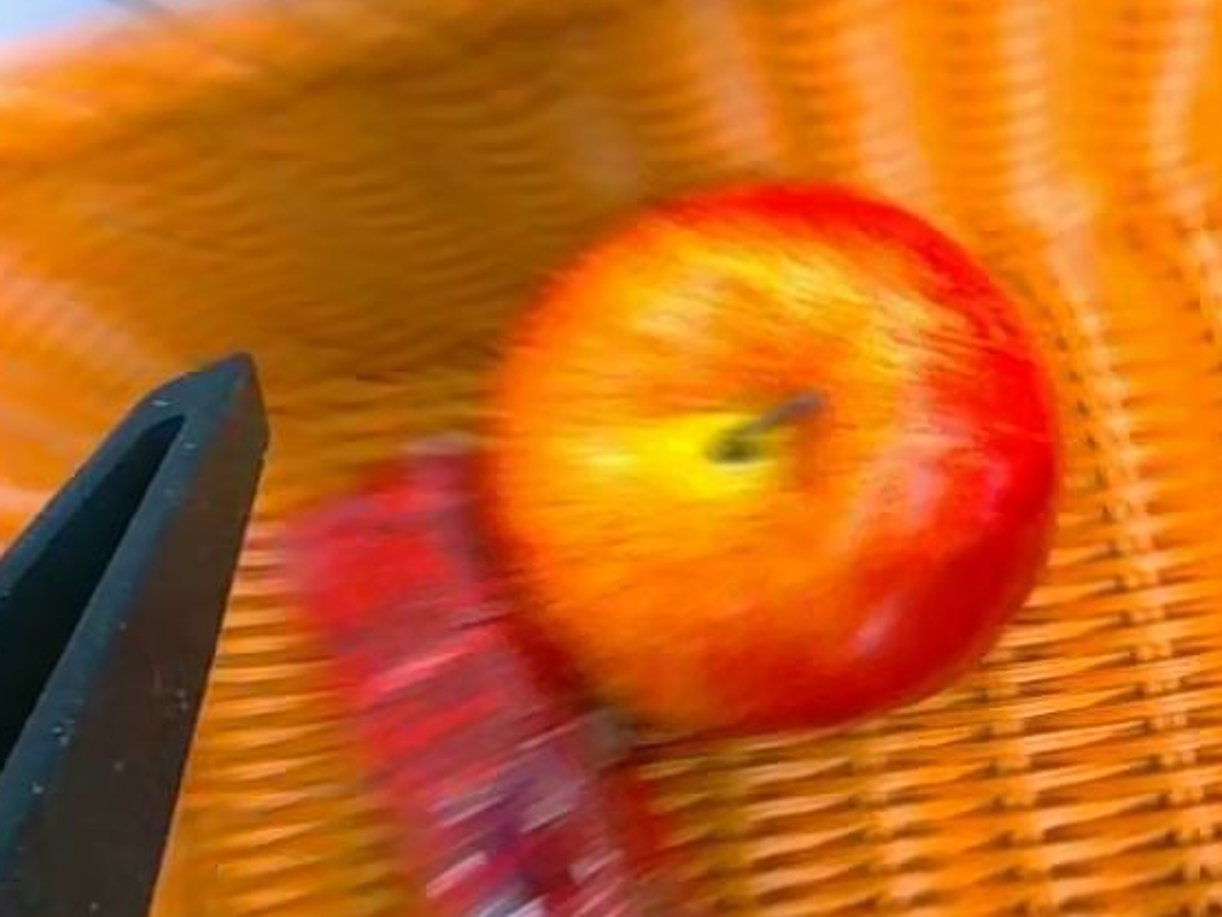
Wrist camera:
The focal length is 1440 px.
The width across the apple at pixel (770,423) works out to 3.0 inches.
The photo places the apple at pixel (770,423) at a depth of 7.2 inches.
